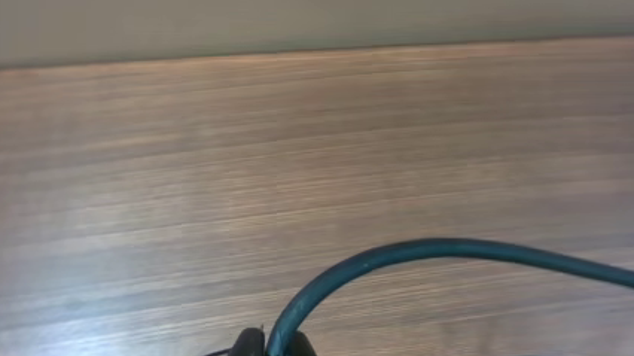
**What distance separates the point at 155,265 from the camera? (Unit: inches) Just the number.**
15.7

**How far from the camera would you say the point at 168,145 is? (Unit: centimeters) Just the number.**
44.8

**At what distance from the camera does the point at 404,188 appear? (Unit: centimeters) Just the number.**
44.8

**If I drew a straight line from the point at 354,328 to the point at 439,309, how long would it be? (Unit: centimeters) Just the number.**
7.2

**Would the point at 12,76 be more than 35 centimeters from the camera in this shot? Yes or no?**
Yes

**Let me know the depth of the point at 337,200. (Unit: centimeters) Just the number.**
43.8

